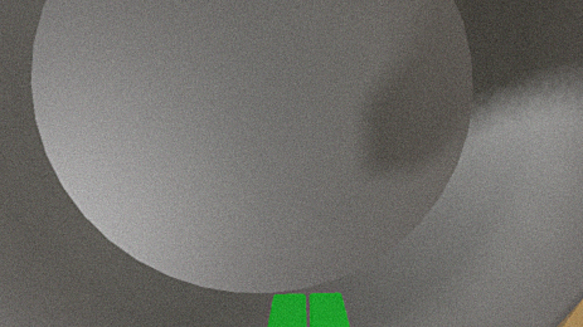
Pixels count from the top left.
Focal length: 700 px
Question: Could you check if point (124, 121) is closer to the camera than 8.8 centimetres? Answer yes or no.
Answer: No

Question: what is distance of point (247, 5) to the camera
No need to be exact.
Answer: Approximately 19 centimetres

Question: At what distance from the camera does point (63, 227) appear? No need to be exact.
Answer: Approximately 21 centimetres

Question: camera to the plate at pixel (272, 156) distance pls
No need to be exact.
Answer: Approximately 20 centimetres

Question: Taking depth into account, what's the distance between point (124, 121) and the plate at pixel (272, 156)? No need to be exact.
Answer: Approximately 4 centimetres

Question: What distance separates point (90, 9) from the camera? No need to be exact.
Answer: Approximately 19 centimetres

